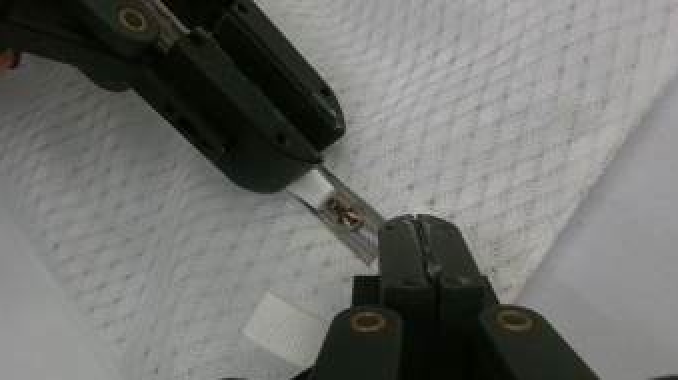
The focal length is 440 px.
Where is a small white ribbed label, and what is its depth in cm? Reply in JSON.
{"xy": [285, 325], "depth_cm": 11.2}
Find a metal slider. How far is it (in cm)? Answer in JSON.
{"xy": [345, 211], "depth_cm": 12.0}
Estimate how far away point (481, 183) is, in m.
0.119
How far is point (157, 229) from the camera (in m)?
0.129
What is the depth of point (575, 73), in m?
0.125
